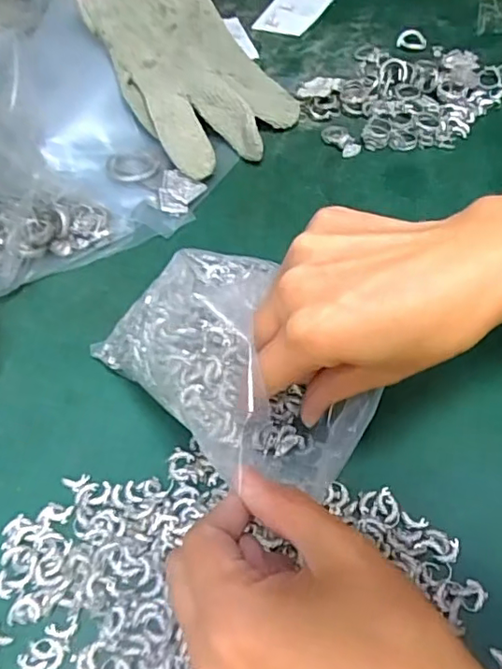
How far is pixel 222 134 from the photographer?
0.46 m

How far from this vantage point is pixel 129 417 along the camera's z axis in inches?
13.59

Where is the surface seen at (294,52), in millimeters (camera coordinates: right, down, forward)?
(40, -254, 532)

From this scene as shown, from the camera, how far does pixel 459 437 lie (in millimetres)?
306

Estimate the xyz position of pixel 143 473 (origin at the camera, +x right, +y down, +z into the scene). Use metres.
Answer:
(-0.056, 0.075, 0.321)

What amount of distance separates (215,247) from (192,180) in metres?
0.06

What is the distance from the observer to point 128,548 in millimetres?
295

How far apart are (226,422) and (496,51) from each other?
0.42m

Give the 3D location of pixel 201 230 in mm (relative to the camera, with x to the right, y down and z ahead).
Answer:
(-33, -72, 415)

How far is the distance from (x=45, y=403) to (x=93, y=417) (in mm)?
32

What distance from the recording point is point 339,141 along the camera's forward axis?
0.45 metres

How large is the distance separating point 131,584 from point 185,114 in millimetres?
329

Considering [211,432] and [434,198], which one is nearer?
[211,432]

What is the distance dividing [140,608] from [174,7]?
1.466 feet

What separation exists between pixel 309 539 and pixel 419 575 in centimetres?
10.4

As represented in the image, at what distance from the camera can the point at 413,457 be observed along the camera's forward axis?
0.992 feet

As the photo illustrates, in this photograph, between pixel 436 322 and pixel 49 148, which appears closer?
pixel 436 322

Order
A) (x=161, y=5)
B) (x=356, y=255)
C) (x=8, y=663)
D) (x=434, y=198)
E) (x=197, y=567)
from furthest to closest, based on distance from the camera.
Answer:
(x=161, y=5) > (x=434, y=198) > (x=8, y=663) > (x=356, y=255) > (x=197, y=567)

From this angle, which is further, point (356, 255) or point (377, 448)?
point (377, 448)

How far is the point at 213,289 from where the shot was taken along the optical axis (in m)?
0.30

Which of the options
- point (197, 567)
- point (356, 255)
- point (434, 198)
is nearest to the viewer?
point (197, 567)

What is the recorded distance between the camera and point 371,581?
17.9cm

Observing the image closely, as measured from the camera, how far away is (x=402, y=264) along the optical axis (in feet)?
0.70
